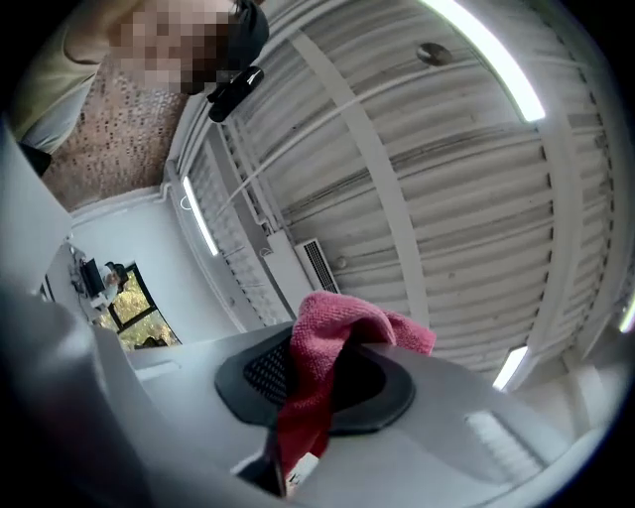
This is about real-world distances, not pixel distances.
how far the spot at (371, 209) from the spot at (364, 192) -> 0.16 m
what depth is the spot at (414, 201) at -> 1.08 m
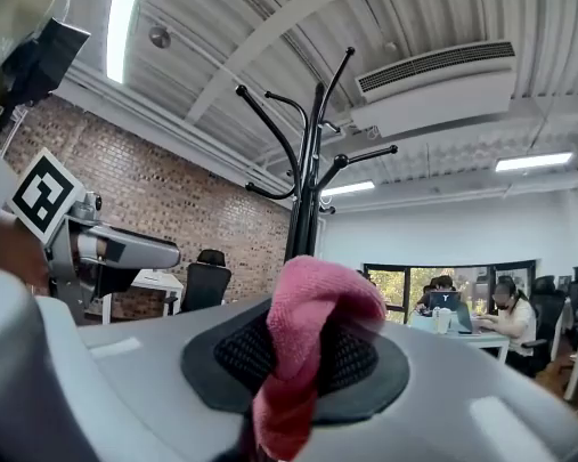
how far the rack near (306, 193) from the spot at (460, 195) -> 2.96 m
what depth is the spot at (269, 154) at -> 2.37 m
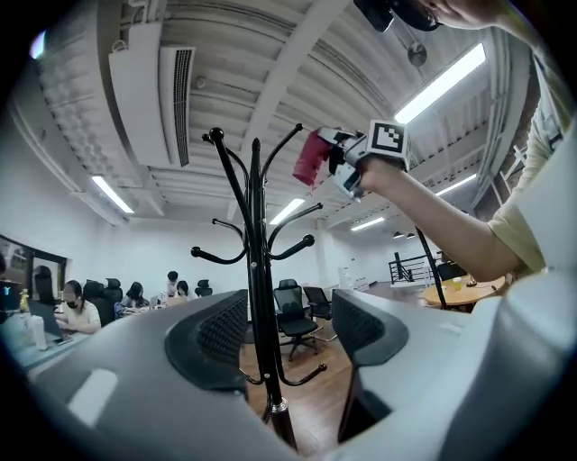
how far the cloth near (310, 158) from the pole near (261, 297) -> 0.31 m
what depth is the pole near (261, 297) at -> 0.24 m
